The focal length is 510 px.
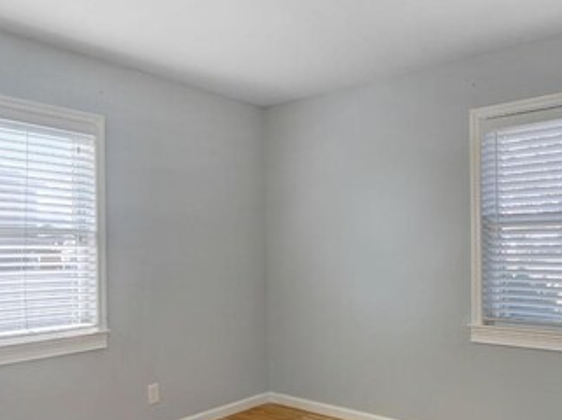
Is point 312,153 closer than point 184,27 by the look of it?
No

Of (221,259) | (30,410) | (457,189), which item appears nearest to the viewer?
(30,410)

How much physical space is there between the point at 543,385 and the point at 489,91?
181 centimetres

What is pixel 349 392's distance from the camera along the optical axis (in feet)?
12.5

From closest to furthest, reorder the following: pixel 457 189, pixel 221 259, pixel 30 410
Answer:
pixel 30 410, pixel 457 189, pixel 221 259

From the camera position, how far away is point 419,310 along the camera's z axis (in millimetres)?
3510

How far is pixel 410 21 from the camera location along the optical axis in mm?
2951

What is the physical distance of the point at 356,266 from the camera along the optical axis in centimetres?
386

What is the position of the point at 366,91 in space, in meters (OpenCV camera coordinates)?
(0.62, -0.84, 3.93)

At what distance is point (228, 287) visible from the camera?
4.05m

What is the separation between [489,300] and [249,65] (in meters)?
2.17

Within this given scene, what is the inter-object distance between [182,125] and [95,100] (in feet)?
2.33

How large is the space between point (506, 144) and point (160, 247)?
7.68 ft

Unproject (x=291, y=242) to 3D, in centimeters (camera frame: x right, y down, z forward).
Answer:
(8, 29, 427)

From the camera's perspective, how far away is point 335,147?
4.08 m

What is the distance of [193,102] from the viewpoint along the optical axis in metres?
3.94

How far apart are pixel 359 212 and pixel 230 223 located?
1.03m

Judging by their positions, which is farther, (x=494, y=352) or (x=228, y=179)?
(x=228, y=179)

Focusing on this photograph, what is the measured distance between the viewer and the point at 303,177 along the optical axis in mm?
4247

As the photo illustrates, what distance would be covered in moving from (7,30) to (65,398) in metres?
2.11

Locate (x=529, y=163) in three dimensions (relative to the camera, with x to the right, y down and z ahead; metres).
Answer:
(1.47, -0.26, 3.16)

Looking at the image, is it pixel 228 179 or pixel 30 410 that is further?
pixel 228 179

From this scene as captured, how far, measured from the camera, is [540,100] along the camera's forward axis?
314cm
